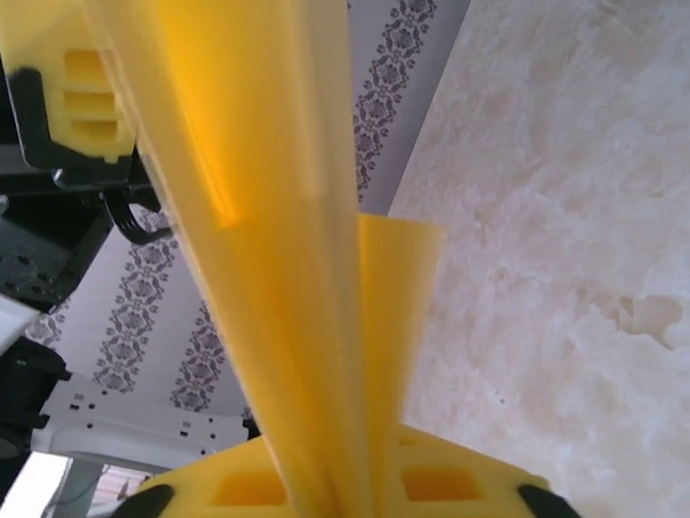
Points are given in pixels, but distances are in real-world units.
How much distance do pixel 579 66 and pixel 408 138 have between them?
0.40 metres

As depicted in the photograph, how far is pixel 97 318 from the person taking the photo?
73.6 centimetres

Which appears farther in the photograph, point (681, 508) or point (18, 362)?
point (18, 362)

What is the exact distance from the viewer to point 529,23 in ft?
1.63

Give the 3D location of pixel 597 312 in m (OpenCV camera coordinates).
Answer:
(0.162, 0.034, 0.286)

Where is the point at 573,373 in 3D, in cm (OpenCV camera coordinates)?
(14.8, 7.5, 28.8)

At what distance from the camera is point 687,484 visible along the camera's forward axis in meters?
0.21

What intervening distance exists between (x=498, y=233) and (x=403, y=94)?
422 mm

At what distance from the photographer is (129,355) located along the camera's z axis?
76.0 centimetres

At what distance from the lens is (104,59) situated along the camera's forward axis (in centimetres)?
9.2

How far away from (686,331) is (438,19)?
26.42 inches

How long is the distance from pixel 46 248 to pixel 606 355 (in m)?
0.32

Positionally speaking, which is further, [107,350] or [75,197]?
[107,350]

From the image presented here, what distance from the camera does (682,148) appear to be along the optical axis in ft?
0.88

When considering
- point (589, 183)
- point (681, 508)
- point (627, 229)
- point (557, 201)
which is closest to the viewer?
point (681, 508)

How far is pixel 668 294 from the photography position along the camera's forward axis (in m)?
0.24

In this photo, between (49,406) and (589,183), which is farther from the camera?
(49,406)

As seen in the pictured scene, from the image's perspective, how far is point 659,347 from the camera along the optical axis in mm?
240

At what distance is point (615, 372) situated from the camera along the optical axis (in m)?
0.26

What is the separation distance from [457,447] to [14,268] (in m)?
0.26

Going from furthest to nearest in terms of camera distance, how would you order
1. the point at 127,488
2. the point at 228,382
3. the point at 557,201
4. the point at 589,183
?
the point at 228,382 > the point at 127,488 > the point at 557,201 > the point at 589,183

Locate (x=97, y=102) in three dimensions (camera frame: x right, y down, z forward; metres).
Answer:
(-0.057, -0.036, 0.103)

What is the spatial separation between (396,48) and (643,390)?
2.156 ft
